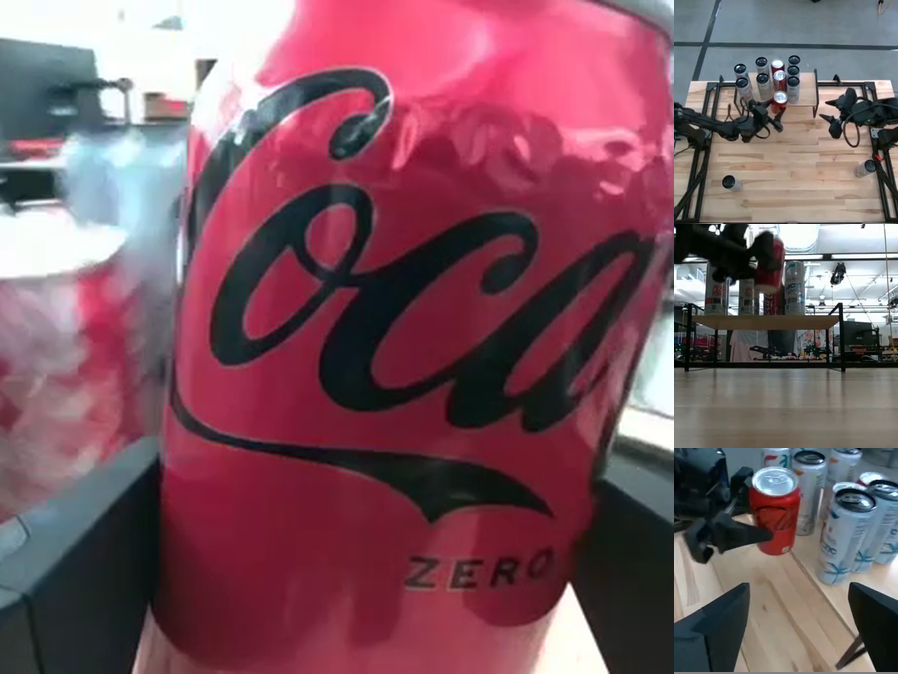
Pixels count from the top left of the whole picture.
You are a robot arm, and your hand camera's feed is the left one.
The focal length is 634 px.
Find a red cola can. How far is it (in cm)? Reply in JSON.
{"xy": [423, 332], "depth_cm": 6.6}
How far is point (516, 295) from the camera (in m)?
0.064
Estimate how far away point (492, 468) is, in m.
0.072
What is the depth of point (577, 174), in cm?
6.1
